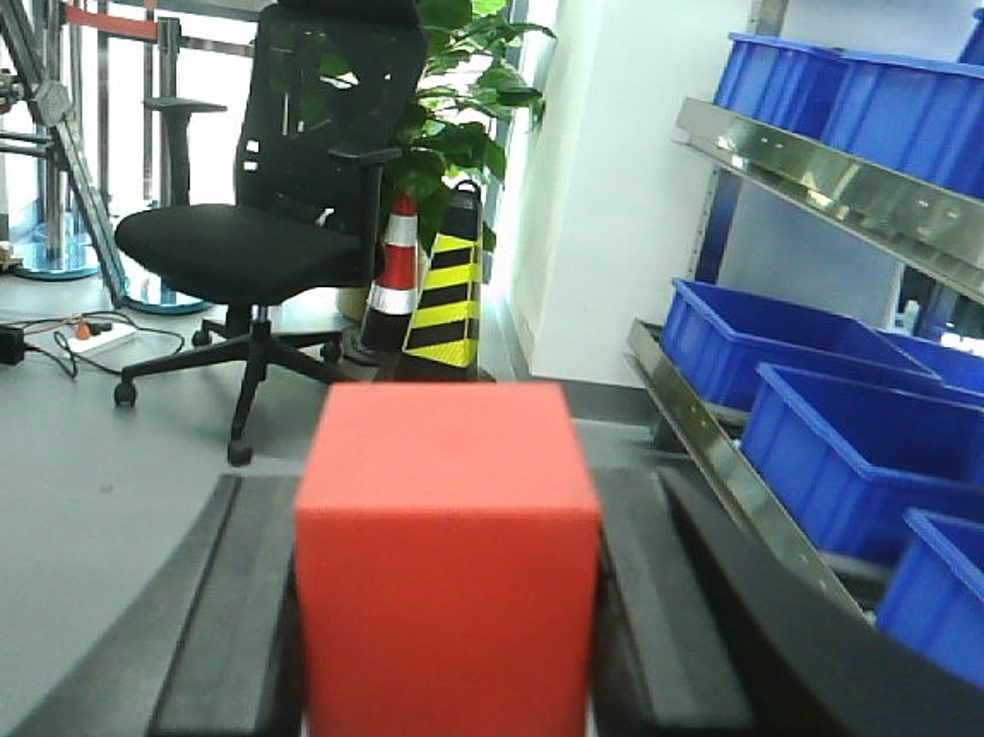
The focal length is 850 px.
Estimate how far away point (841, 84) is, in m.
1.469
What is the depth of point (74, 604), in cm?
142.6
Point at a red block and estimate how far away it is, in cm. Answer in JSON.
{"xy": [449, 507], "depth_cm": 8.1}
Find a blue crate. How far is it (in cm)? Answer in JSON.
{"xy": [723, 330], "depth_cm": 164.2}
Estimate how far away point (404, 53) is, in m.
2.078
